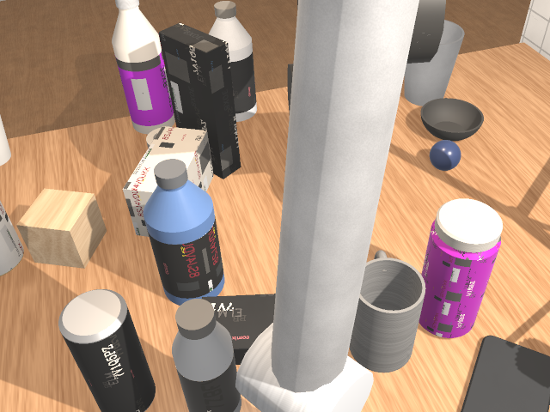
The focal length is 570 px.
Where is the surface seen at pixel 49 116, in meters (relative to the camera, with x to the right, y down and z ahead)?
(-0.883, -0.352, 2.280)

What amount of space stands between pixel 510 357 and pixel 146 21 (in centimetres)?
61.9

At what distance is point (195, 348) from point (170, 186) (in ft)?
0.525

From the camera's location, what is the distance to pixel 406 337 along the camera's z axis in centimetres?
52.3

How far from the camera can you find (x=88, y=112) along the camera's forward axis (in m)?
2.293

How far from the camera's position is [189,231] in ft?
1.812

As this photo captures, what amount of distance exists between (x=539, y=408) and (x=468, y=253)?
16.4 cm

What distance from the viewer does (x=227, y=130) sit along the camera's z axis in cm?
74.6

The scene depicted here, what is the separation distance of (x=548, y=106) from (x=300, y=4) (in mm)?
782

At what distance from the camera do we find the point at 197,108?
0.734 m

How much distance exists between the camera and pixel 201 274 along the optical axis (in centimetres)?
59.8

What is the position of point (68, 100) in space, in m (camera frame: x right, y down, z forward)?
(-0.839, -0.428, 2.360)

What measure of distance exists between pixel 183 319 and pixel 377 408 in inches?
8.47

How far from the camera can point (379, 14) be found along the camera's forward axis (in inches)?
8.85

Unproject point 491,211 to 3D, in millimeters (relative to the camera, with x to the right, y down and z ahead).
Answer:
(198, 5, 509)

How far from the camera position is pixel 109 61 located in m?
2.596

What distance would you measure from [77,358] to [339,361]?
225 mm

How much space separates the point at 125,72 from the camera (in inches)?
31.79
